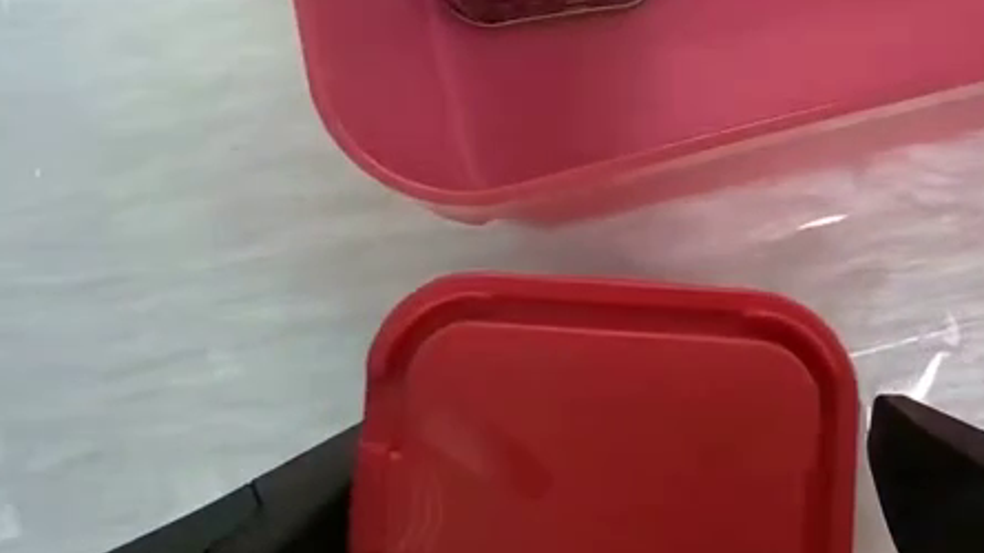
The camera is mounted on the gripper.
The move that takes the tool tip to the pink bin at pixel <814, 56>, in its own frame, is 3.6 cm right, 5.4 cm up and 6.5 cm forward.
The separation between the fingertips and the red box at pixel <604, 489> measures 4.2 cm.
